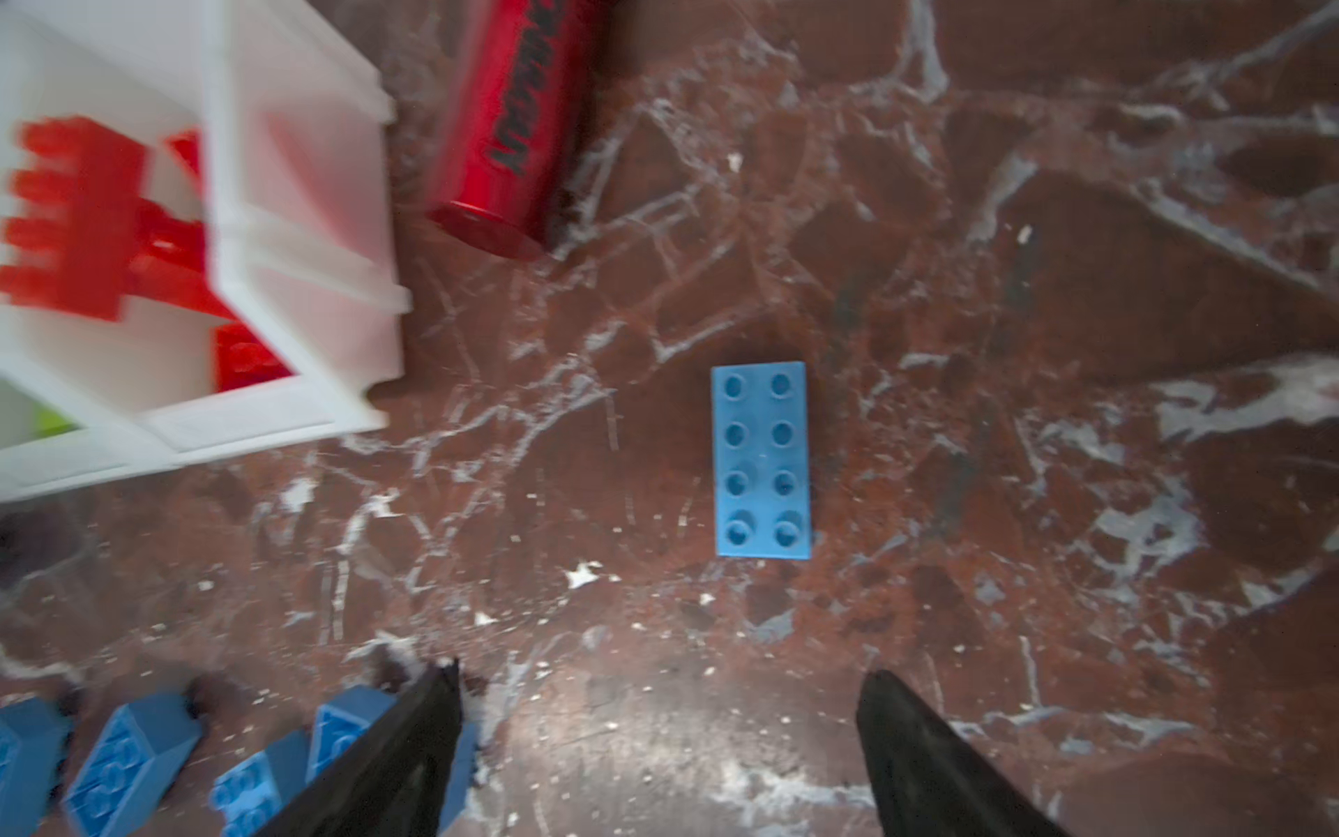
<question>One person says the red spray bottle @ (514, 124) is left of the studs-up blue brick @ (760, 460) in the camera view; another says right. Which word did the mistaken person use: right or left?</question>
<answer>right</answer>
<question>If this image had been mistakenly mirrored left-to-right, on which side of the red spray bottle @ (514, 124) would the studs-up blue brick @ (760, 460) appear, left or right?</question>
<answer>left</answer>
